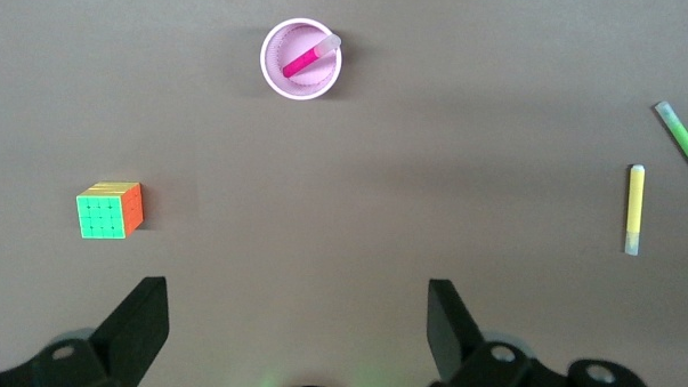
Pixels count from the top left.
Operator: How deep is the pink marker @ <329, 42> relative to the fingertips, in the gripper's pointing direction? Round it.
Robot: 0.32 meters
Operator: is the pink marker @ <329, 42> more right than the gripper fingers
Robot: Yes
